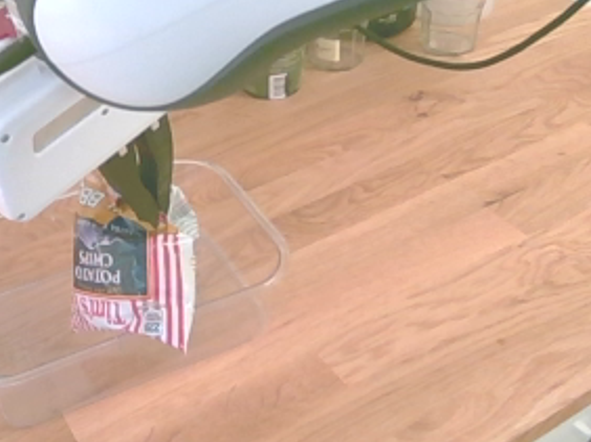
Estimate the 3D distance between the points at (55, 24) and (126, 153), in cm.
23.6
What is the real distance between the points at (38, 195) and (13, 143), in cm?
4.5
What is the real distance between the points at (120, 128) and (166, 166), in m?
0.072
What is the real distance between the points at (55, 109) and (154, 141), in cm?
10.0
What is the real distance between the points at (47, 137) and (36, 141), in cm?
0.7
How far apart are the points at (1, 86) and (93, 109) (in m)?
0.058
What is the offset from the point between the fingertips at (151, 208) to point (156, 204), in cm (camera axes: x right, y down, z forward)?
0.4, -0.4, -2.0
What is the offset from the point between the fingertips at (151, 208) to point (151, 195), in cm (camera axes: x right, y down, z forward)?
0.1, -1.0, -2.8
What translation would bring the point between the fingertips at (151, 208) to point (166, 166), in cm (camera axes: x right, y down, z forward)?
1.1, -3.0, -3.3
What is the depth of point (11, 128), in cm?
42.8
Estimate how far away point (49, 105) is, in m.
0.439
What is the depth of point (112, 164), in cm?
52.1
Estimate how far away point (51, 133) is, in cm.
45.4
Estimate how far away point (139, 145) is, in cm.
52.1
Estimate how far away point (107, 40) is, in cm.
27.7
